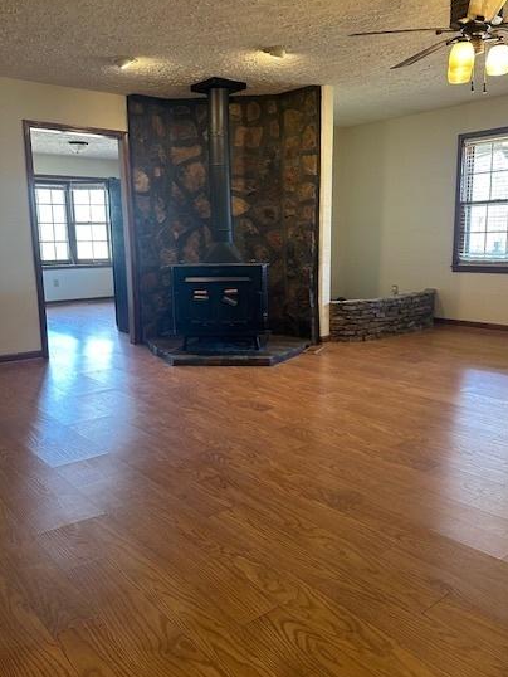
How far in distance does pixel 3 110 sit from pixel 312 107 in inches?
116

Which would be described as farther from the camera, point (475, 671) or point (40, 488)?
point (40, 488)

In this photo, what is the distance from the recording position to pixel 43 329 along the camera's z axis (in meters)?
5.10

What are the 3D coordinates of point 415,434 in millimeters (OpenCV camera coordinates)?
(929, 553, 3038)

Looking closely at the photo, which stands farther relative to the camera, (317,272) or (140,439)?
(317,272)

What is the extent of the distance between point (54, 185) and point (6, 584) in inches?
339

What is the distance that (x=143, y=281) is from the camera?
18.3 feet

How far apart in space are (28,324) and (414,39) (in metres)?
4.16

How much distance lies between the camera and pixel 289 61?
14.3ft

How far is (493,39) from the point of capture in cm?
307

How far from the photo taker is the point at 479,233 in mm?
6231

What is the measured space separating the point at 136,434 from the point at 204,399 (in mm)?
766

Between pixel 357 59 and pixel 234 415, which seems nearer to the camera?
pixel 234 415

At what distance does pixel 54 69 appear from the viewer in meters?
4.34

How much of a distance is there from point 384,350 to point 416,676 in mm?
4084

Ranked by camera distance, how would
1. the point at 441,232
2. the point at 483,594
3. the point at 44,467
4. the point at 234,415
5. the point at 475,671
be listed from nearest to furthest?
the point at 475,671, the point at 483,594, the point at 44,467, the point at 234,415, the point at 441,232

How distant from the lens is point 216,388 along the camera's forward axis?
4038 millimetres

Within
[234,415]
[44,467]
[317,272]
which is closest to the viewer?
[44,467]

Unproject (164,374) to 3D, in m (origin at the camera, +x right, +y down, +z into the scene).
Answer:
(-0.78, 0.31, 4.48)

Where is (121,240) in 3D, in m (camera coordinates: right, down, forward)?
(-1.55, -1.14, 6.00)

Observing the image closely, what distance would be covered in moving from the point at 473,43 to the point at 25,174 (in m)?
3.86

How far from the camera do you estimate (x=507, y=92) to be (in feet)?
18.5

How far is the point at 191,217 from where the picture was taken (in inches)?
223
